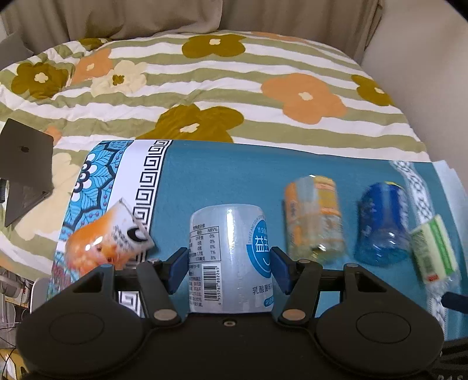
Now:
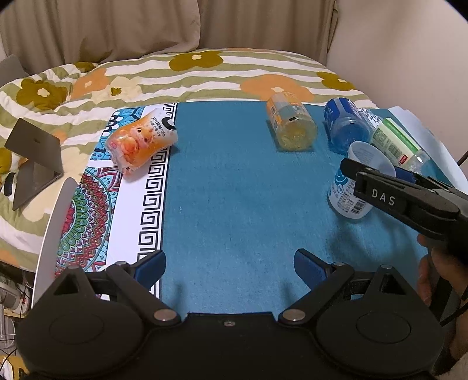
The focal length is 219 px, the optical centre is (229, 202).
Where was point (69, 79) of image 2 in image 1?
[71, 60]
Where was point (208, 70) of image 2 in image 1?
[226, 61]
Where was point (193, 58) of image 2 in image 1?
[211, 42]
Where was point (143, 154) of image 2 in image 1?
hidden
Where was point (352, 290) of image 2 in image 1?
on the gripper
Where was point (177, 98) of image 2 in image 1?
[184, 97]
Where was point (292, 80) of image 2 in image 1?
[323, 84]
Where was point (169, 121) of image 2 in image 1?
[138, 234]
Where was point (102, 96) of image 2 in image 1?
[102, 86]
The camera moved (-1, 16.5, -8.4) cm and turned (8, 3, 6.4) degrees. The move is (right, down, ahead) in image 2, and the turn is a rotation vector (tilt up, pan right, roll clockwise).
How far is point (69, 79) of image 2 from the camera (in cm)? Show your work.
Same point in image 1: (71, 60)
Lens distortion: too large to triangulate
Depth ≈ 84.6 cm
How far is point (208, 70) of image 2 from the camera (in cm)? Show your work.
Same point in image 1: (226, 61)
Lens distortion: too large to triangulate
Depth ≈ 83.4 cm
